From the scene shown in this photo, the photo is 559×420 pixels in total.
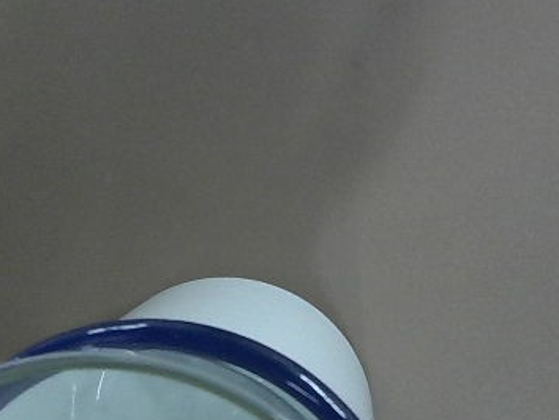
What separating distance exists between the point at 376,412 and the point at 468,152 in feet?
0.306

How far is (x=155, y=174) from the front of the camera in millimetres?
248

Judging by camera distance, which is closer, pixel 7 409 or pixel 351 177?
pixel 7 409

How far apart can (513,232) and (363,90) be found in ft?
0.224

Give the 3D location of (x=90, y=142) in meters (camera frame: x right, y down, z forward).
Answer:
(-0.062, -0.022, 0.249)

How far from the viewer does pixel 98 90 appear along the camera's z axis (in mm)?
248

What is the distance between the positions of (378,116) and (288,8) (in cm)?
4.5

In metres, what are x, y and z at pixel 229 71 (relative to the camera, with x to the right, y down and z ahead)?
(-0.016, -0.045, 0.243)

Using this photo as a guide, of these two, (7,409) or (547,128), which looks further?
(547,128)

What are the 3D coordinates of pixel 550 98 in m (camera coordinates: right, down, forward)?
(0.088, -0.036, 0.235)

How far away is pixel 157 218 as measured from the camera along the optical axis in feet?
0.818

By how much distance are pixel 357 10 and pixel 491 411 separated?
14.1 centimetres

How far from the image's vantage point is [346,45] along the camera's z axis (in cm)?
24.0

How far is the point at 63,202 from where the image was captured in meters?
0.252

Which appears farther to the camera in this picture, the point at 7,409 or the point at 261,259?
the point at 261,259

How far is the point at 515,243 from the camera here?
0.240 meters

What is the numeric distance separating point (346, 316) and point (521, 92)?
0.094 m

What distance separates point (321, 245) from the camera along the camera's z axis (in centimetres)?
24.5

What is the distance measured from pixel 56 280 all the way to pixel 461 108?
148 millimetres

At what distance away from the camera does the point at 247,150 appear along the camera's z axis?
24.5 centimetres

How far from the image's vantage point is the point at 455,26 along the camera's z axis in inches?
9.29
